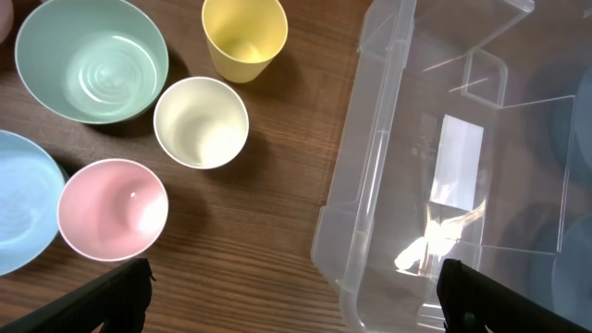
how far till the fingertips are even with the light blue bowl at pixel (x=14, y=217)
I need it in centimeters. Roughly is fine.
Something like 16 cm.
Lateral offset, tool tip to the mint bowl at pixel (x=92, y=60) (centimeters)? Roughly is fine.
I'd say 21 cm to the left.
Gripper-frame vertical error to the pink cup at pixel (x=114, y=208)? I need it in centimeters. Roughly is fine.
It's 9 cm down.
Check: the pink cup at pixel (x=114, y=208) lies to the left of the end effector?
yep
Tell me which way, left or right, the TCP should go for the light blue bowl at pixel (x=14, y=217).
I'd say left.
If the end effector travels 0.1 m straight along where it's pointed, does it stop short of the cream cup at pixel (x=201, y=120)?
yep
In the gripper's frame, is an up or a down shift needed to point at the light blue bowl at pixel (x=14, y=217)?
Shift down.
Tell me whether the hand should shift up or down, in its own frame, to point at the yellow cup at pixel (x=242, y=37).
It's up.
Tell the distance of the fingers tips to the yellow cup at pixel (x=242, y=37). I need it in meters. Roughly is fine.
0.31 m in a straight line.
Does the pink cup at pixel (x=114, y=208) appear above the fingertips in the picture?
Yep.
